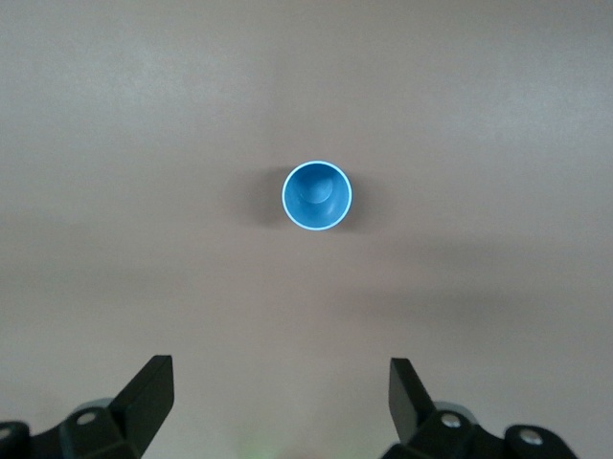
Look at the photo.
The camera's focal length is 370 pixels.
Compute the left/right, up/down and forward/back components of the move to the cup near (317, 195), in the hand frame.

2.6 centimeters right, then 6.8 centimeters up, then 36.3 centimeters forward

